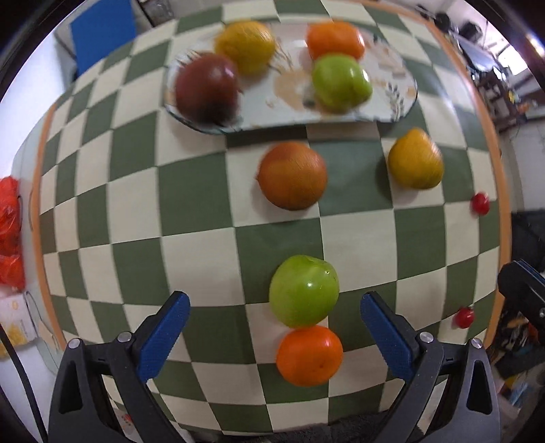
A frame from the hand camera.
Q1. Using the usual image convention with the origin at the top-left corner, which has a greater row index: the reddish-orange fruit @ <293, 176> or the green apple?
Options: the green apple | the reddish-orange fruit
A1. the green apple

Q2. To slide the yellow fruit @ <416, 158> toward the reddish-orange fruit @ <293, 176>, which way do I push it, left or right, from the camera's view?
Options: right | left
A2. left

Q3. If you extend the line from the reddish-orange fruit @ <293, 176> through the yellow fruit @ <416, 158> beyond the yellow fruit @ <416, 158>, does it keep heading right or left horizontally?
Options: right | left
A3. right

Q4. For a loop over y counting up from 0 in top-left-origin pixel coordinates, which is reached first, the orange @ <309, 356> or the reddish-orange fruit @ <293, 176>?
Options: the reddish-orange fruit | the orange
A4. the reddish-orange fruit

